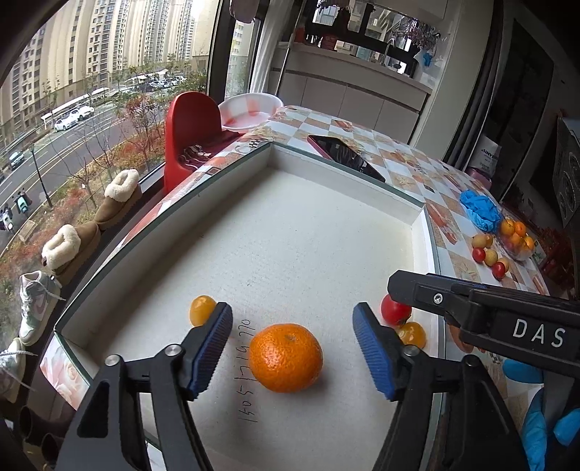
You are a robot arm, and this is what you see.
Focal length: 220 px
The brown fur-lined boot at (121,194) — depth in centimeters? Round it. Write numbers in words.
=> sixty centimetres
